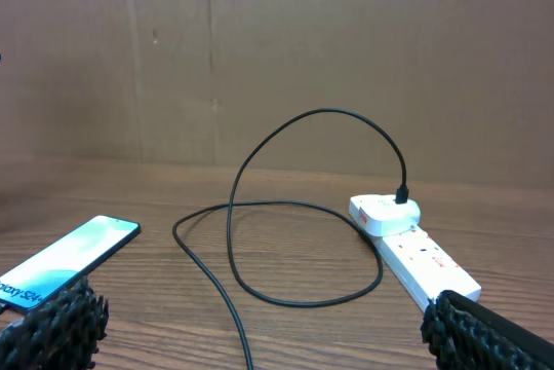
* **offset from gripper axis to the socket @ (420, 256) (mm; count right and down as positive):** 161, 155
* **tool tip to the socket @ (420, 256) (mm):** 321
